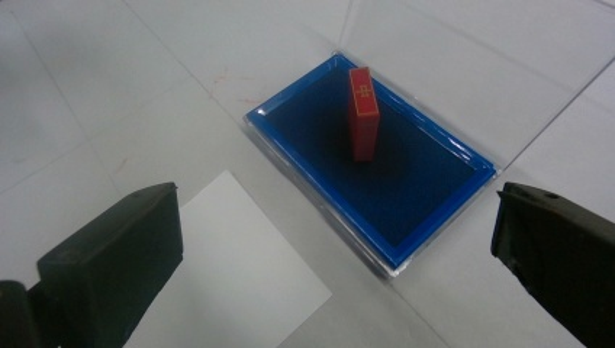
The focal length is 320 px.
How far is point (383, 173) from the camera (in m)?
0.181
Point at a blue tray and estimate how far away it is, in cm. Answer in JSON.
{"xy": [393, 196], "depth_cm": 17.4}
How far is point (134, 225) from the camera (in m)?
0.069
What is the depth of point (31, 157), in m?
0.232
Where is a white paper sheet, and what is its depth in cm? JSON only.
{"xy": [242, 293], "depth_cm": 17.2}
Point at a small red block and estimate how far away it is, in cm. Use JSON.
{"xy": [364, 113], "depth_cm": 15.0}
